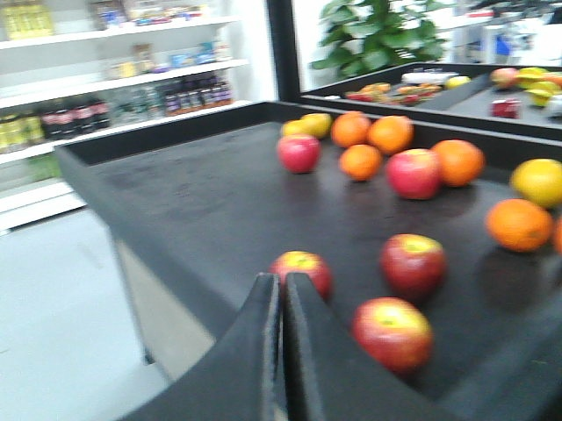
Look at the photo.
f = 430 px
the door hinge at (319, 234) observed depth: not in the image
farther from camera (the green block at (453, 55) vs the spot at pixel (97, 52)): not in view
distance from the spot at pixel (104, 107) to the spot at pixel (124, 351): 6.0ft
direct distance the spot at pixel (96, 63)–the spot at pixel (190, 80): 2.0ft
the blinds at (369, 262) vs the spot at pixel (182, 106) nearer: no blinds visible
